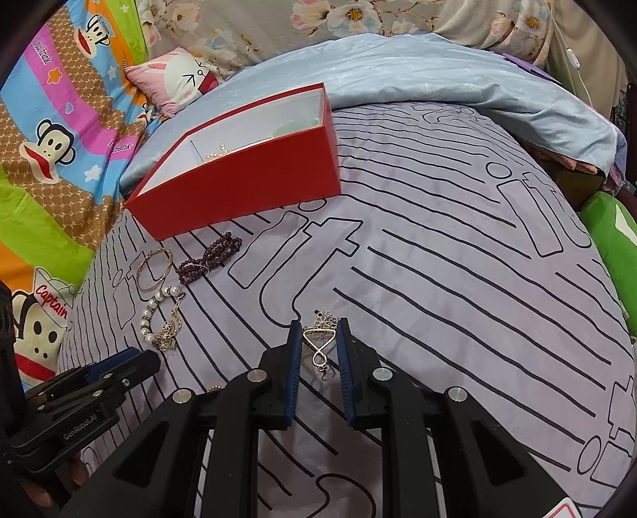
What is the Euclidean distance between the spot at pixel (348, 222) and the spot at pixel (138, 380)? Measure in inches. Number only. 7.8
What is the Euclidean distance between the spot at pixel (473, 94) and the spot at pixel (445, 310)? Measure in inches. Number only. 14.6
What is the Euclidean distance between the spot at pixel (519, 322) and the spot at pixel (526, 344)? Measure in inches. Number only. 0.6
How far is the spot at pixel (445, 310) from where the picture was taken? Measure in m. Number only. 0.129
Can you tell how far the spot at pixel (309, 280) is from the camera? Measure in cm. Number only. 16.7
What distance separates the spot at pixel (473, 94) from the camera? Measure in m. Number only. 0.262
